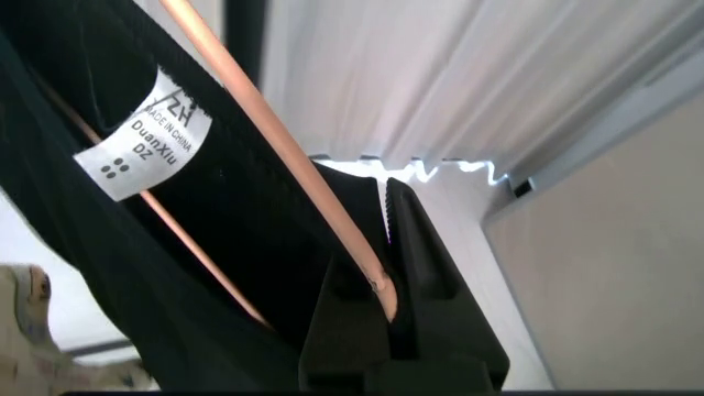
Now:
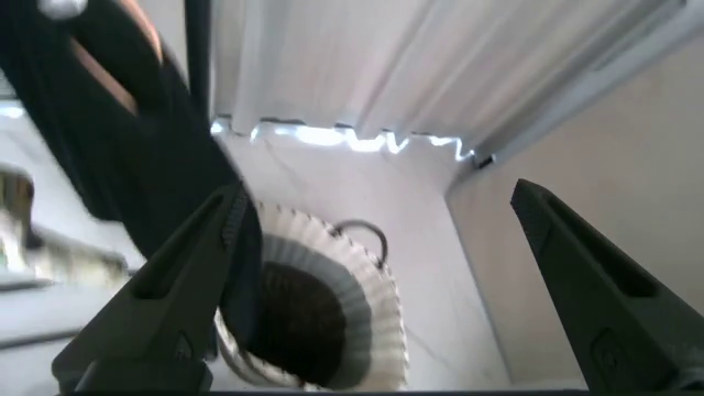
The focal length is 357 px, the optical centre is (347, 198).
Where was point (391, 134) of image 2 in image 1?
[419, 163]
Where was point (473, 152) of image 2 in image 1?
[507, 176]
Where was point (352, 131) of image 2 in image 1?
[379, 162]
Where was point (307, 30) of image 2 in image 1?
[333, 65]
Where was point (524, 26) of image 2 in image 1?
[563, 45]
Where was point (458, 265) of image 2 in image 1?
[501, 301]
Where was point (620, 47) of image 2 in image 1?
[675, 60]
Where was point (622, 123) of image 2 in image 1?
[688, 145]
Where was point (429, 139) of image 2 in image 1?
[459, 164]
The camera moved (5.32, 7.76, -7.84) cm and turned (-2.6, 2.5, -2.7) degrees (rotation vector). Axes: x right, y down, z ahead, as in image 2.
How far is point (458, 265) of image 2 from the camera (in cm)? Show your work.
Same point in image 1: (501, 301)
Lens distortion: small
Without the rotation = (501, 301) rotated by (2.6, -2.5, 2.7) degrees = (477, 289)
Parallax in y = 289 - 265 = 24 px
Pixels from centre = 289 - 198 = 91 px
Depth = (focal length × move down - pixels from centre × move ahead) / parallax = (357 × 7.76 - 91 × (-7.84)) / 24 = (2770.32 - (-713.44)) / 24 = 3483.76 / 24 = 145.2 cm
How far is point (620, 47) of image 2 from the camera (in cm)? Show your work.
Same point in image 1: (675, 60)
Lens distortion: too large to triangulate
Depth ≈ 110.7 cm
